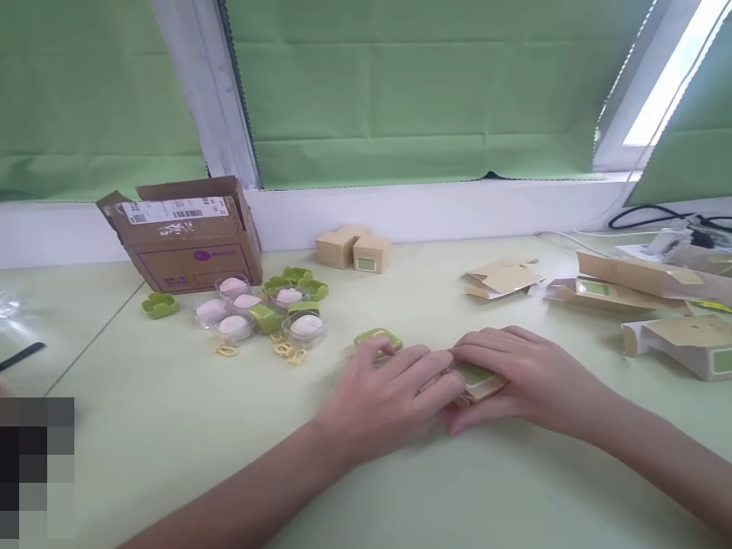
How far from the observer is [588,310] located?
0.483 metres

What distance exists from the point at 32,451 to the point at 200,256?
32.7 cm

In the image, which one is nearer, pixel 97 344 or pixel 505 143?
pixel 97 344

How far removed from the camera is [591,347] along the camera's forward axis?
0.421 m

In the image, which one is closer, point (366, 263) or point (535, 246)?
point (366, 263)

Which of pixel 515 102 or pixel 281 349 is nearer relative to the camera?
pixel 281 349

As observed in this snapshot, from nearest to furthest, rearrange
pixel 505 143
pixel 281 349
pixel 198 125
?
pixel 281 349, pixel 198 125, pixel 505 143

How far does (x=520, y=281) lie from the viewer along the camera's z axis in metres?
0.525

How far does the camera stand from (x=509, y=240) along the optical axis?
710 millimetres

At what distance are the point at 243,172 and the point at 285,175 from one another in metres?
0.094

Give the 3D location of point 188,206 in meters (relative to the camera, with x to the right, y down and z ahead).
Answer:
(-0.240, -0.122, 0.409)

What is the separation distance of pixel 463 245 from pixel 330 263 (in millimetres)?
297

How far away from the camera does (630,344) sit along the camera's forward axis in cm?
40.4

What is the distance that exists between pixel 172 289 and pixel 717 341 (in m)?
0.693

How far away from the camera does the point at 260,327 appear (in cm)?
41.6

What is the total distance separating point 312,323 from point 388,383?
162 millimetres

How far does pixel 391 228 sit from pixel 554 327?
36.6cm

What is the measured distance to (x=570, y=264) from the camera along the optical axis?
23.76 inches

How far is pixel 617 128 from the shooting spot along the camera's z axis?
649 mm

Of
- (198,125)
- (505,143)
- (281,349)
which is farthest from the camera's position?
(505,143)

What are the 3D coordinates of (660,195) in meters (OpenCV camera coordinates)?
(0.614, -0.222, 0.706)

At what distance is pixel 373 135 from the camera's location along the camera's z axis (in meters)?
0.620

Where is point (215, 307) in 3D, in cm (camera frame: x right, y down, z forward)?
(-20.7, 5.9, 43.1)
